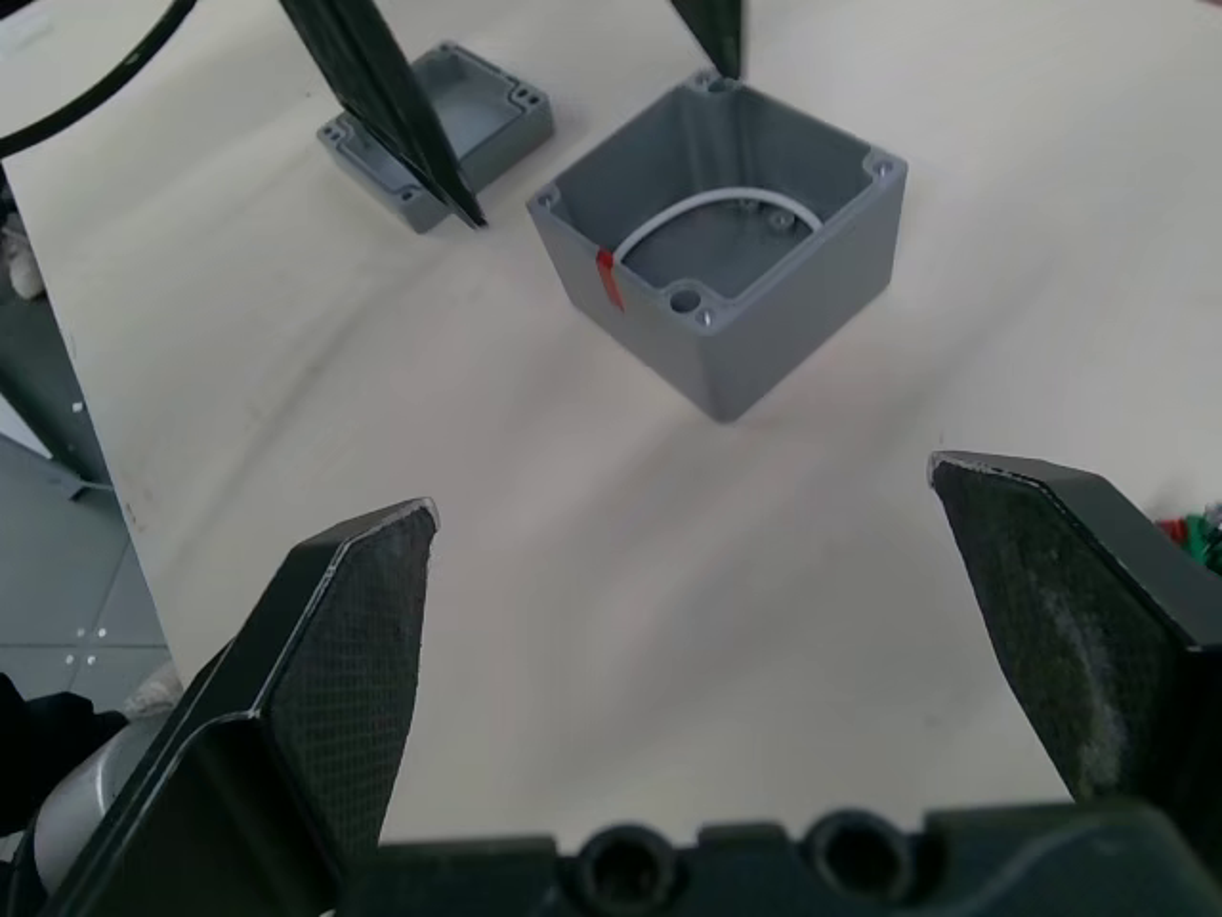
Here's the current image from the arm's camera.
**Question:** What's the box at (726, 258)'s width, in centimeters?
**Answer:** About 8.2 centimeters

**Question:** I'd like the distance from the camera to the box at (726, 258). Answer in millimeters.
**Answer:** About 231 millimeters

